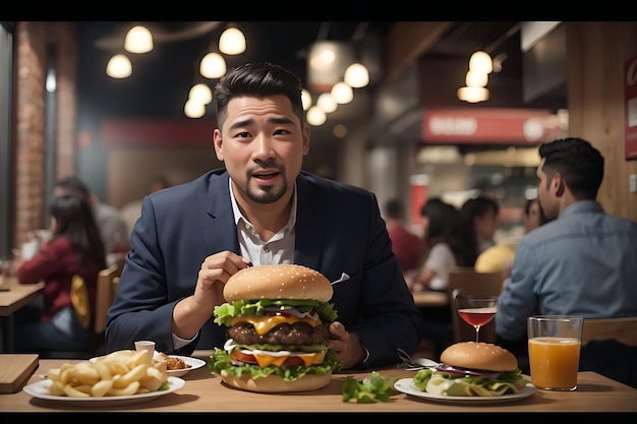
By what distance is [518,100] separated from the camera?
35.8ft

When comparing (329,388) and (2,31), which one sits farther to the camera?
(2,31)

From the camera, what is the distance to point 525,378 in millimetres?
2229

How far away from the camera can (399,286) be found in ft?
8.89

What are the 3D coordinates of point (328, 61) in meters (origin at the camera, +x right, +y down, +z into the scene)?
(0.11, -1.78, 10.20)

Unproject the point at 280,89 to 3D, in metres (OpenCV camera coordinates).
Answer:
(-0.11, -0.35, 2.44)

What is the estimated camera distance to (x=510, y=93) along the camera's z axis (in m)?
10.9

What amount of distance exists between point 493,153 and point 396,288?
36.2ft

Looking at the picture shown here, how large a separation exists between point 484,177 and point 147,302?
1158 cm

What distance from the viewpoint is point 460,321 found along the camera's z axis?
16.1 ft

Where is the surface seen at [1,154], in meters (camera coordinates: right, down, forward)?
(-2.65, -0.48, 7.22)

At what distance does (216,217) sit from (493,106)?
8.91 m

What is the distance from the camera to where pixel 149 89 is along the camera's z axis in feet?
48.1

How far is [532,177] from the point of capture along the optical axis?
13227 mm

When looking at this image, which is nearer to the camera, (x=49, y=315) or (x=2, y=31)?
(x=49, y=315)

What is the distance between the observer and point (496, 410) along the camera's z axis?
5.99 feet

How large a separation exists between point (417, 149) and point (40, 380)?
12.2 meters

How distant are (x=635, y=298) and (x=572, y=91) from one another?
6.96 ft

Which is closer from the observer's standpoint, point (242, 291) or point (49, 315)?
point (242, 291)

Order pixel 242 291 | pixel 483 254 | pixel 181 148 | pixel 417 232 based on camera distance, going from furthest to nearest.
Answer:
pixel 181 148 > pixel 417 232 > pixel 483 254 > pixel 242 291

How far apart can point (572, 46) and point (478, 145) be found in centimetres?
783

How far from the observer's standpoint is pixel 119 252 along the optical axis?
8.92 meters

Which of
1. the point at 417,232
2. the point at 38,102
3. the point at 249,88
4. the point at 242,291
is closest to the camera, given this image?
the point at 242,291
